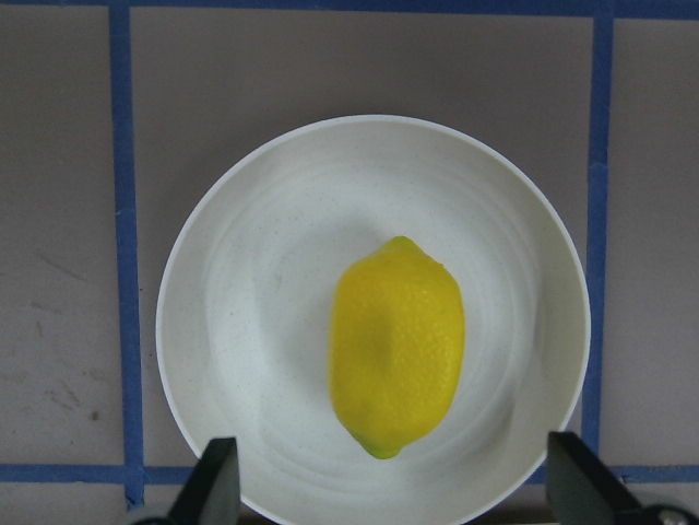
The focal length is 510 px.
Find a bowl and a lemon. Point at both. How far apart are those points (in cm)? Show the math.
Bowl: pixel (343, 185), depth ≈ 24.5 cm
Lemon: pixel (397, 317), depth ≈ 19.4 cm
Difference in the image plane ≈ 6.2 cm
Depth difference = 24.5 - 19.4 = 5.1 cm
Distance = √(difference in the image plane² + depth difference²) = √(6.2² + 5.1²) = 8.0 cm
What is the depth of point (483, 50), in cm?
24.4
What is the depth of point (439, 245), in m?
0.250
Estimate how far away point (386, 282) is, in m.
0.197
